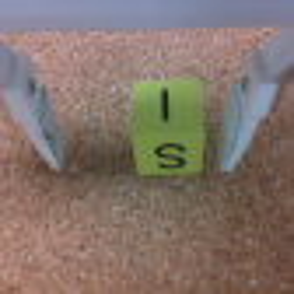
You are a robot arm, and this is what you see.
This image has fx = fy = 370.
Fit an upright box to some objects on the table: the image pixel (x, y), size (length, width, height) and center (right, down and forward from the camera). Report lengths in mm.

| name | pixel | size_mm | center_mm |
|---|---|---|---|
| green letter cube | [169, 134] | [34, 33, 36] | [12, -8, 185] |

